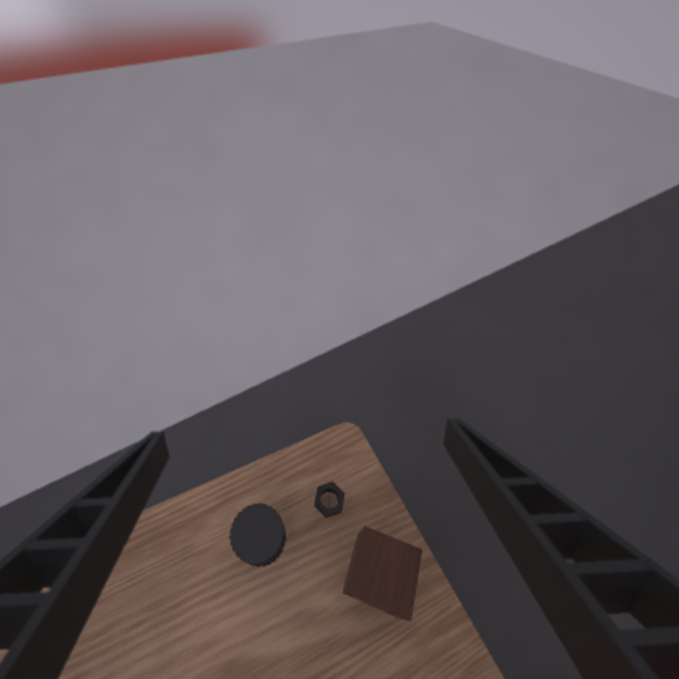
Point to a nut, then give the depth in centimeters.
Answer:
(337, 493), 19.0 centimeters

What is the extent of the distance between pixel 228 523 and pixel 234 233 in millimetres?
1697

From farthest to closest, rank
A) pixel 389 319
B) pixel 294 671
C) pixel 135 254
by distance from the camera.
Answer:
pixel 135 254 > pixel 389 319 > pixel 294 671

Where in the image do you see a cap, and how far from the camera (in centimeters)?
[257,535], 16.0 centimeters

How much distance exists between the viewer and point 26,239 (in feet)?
5.063

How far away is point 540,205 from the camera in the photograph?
2.004m

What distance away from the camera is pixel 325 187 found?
1.995 m

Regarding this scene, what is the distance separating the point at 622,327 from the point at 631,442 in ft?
0.359

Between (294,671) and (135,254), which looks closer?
(294,671)

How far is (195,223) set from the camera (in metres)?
1.708

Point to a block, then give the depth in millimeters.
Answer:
[384,572], 152 millimeters

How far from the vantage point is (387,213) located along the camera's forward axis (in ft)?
6.125

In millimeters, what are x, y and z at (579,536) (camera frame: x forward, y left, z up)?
(66, -44, -37)

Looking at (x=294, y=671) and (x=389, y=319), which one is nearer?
(x=294, y=671)

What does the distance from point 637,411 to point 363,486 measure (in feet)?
0.662

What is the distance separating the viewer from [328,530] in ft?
0.608

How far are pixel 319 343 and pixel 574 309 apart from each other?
1027mm

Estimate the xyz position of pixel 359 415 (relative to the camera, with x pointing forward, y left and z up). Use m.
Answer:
(0.231, -0.012, -0.052)

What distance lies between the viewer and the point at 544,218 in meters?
1.926

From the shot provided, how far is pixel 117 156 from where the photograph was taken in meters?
2.085
